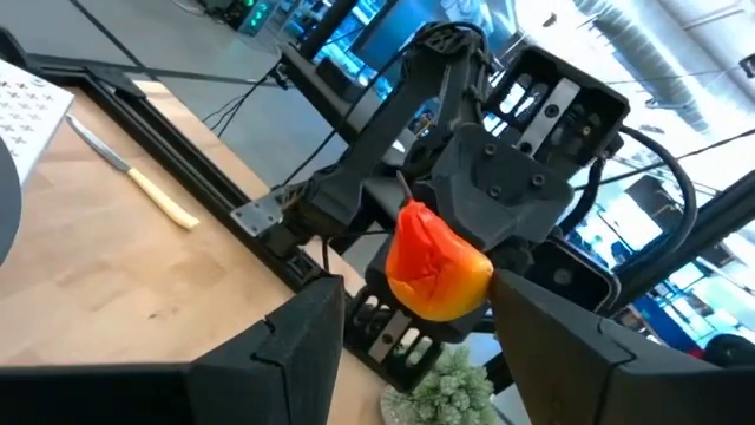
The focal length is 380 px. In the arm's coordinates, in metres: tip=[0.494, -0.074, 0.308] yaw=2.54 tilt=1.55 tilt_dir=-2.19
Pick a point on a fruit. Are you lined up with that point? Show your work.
Fruit: at (435, 262)
Spot straight below the gripper: (415, 282)
Gap right in the image ≈ 0.000 m
Gap up in the image ≈ 0.000 m
Image right, in the arm's axes = (cos(yaw), sin(yaw)) = (cos(2.54), sin(2.54)) = (-0.824, 0.566)
Image up, in the arm's axes = (-sin(yaw), cos(yaw)) = (-0.566, -0.824)
Move = gap right × image right + gap up × image up = 0.000 × (-0.824, 0.566) + 0.000 × (-0.566, -0.824) = (0.000, 0.000) m
New position = tip + move = (0.494, -0.074) + (0.000, 0.000) = (0.494, -0.074) m
Distance to move = √(0.000² + 0.000²) = 0.000 m
Lined up (within 0.02 m)? 0.000 < 0.02, so yes
